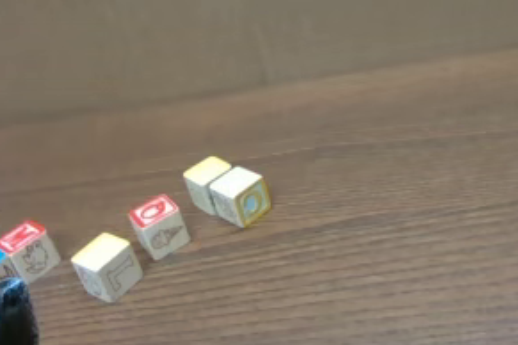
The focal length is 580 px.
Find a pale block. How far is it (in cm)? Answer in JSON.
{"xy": [107, 265], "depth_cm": 37.7}
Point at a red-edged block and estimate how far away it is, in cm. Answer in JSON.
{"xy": [27, 246], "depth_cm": 41.7}
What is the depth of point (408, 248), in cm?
37.2
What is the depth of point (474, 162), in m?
0.439
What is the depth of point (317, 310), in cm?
34.2
